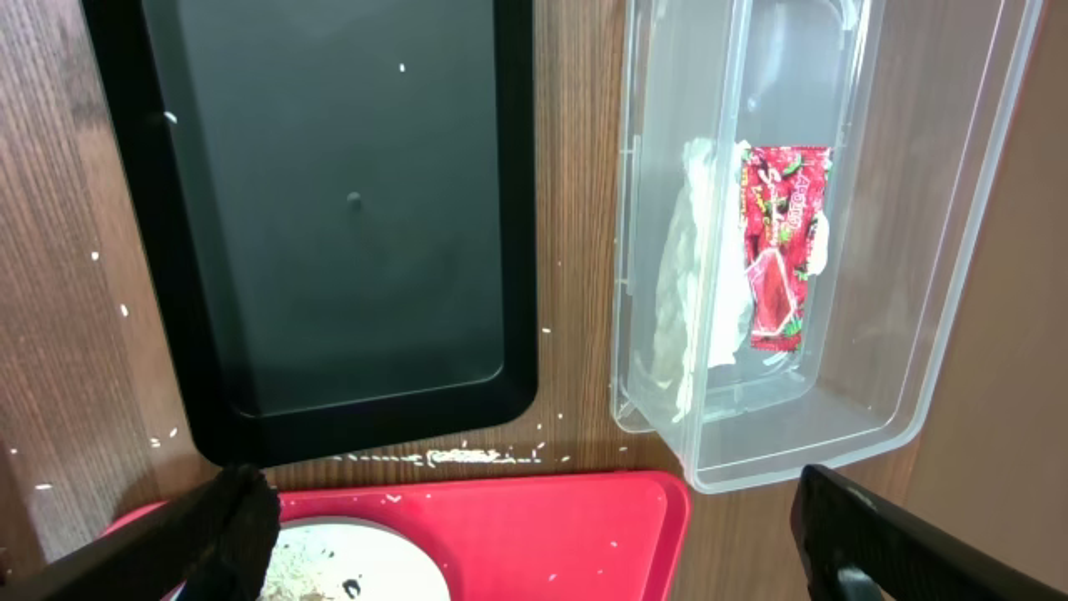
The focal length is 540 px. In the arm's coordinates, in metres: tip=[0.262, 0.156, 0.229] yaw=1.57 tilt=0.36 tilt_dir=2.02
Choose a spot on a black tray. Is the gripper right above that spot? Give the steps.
Black tray: pixel (327, 159)
Spot straight below the gripper: (398, 242)
Offset right in the picture ~ -0.035 m
Offset up in the picture ~ 0.047 m
Picture right, in the arm's axes = (cos(yaw), sin(yaw)) = (cos(1.57), sin(1.57)) = (0.001, 1.000)
Picture up, in the arm's axes = (-sin(yaw), cos(yaw)) = (-1.000, 0.001)
Move = offset right * picture right + offset up * picture up = -0.035 * (0.001, 1.000) + 0.047 * (-1.000, 0.001) = (-0.047, -0.035) m
Goal = tip + move = (0.262, 0.156) + (-0.047, -0.035) = (0.215, 0.121) m
Distance to move = sqrt((-0.047)**2 + (-0.035)**2) = 0.059 m
Lined up (within 0.02 m)? 0.059 >= 0.02, so no
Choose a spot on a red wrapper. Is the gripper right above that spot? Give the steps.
Red wrapper: pixel (785, 169)
Spot straight below the gripper: (398, 242)
Offset right in the picture ~ 0.232 m
Offset up in the picture ~ 0.042 m
Picture right, in the arm's axes = (cos(yaw), sin(yaw)) = (cos(1.57), sin(1.57)) = (0.001, 1.000)
Picture up, in the arm's axes = (-sin(yaw), cos(yaw)) = (-1.000, 0.001)
Move = offset right * picture right + offset up * picture up = 0.232 * (0.001, 1.000) + 0.042 * (-1.000, 0.001) = (-0.042, 0.232) m
Goal = tip + move = (0.262, 0.156) + (-0.042, 0.232) = (0.220, 0.388) m
Distance to move = sqrt((-0.042)**2 + 0.232**2) = 0.236 m
Lined up (within 0.02 m)? 0.236 >= 0.02, so no
